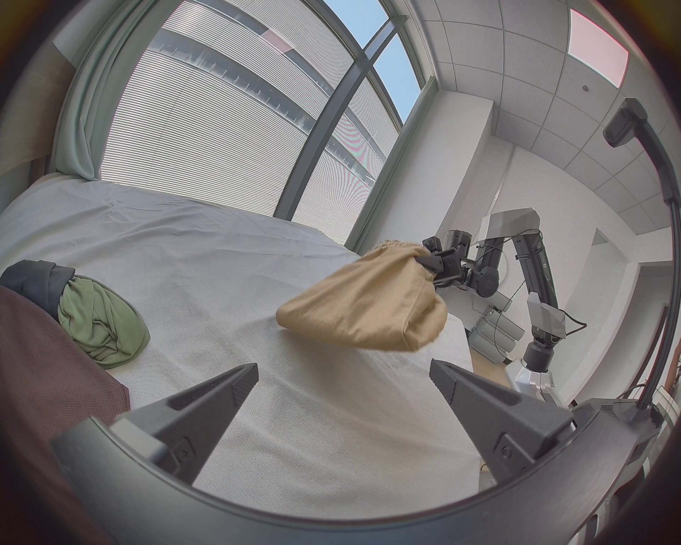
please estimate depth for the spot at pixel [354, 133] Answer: 1.46 m.
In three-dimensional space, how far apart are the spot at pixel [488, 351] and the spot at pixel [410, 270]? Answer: 2.53 m.
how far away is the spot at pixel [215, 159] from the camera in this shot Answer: 0.87 m.
